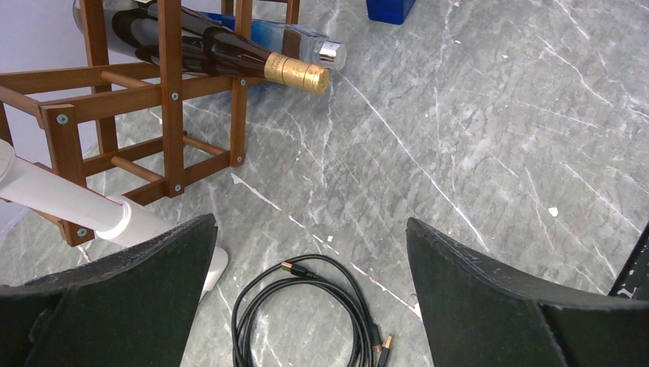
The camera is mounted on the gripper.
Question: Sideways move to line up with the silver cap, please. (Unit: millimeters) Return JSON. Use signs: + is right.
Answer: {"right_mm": 14}

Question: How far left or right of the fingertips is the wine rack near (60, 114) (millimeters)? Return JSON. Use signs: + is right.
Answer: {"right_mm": -195}

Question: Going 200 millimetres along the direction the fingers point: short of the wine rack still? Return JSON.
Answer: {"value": false}

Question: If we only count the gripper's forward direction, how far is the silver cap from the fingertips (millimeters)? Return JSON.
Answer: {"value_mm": 303}

